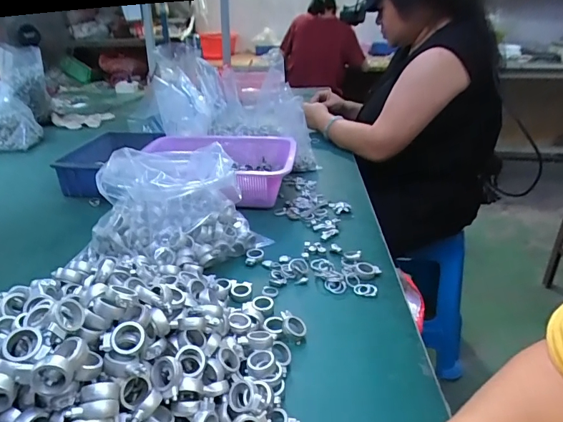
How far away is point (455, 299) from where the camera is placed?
4.010 ft

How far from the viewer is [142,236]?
1.783 ft

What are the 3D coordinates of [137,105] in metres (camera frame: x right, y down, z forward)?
(-0.474, -0.347, 1.303)

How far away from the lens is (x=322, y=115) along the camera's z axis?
3.439ft

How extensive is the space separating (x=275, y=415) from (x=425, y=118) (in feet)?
2.34

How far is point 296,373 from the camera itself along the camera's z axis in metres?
0.40

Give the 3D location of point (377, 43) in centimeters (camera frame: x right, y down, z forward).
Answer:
(38.5, -67.6, 167.2)

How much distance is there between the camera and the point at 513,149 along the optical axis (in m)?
2.25

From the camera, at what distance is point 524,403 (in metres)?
0.28

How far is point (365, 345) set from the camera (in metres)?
0.44

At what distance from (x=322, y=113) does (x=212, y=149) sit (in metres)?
0.55

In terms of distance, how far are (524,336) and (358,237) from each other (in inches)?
47.09

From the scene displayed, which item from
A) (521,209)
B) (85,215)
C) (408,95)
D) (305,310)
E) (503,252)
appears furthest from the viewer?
(521,209)

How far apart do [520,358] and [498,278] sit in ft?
4.95

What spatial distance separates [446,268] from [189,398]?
101.9cm

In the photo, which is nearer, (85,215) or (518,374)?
(518,374)

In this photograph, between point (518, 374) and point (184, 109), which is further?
point (184, 109)

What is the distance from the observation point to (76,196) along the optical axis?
30.37 inches

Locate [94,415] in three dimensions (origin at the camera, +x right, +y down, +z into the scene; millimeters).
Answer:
(-124, 136, 262)

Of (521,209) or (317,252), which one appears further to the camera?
(521,209)

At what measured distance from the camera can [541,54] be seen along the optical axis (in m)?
1.90

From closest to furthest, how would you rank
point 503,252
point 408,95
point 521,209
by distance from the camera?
point 408,95 < point 503,252 < point 521,209

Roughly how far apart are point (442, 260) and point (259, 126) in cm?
64.0
